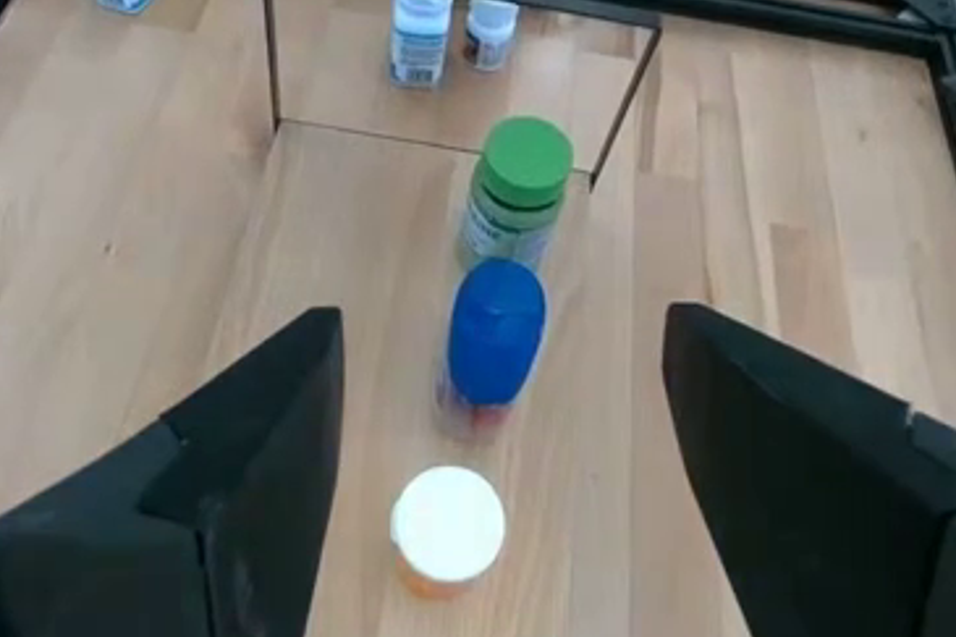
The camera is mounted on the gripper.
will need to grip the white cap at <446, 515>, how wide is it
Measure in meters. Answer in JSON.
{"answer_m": 0.046}
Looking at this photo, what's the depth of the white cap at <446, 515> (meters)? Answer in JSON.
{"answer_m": 0.347}
